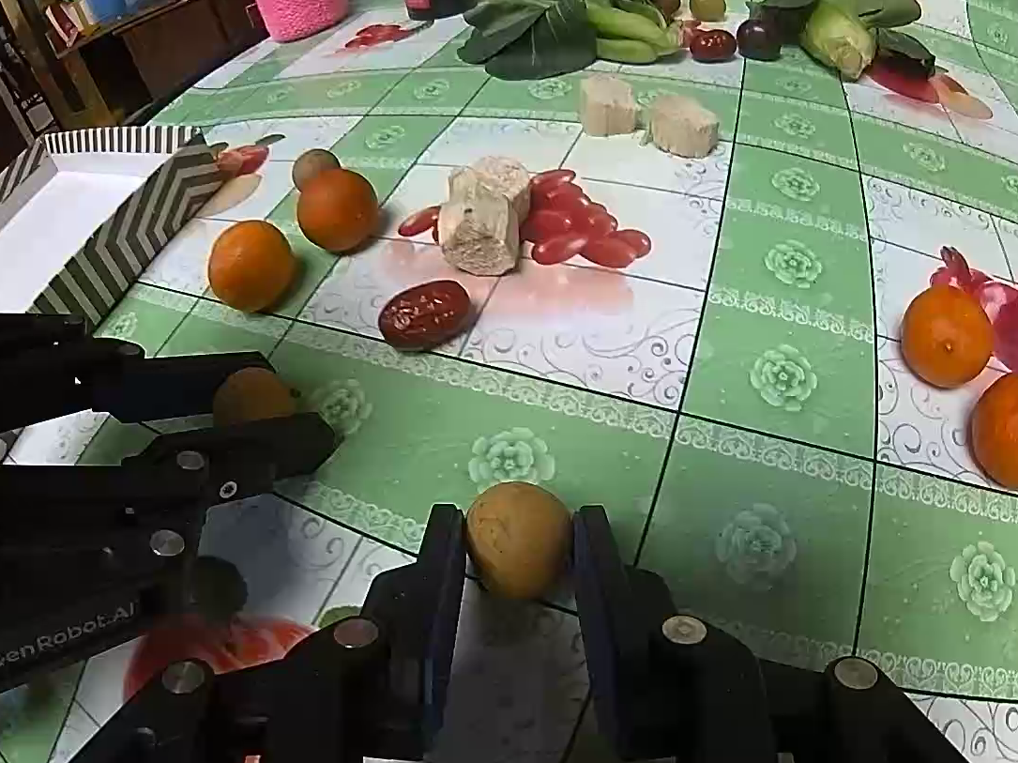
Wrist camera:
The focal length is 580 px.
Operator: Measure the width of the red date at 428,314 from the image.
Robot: 2.0 centimetres
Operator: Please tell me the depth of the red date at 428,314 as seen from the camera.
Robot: 16.9 centimetres
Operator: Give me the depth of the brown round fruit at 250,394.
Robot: 15.1 centimetres
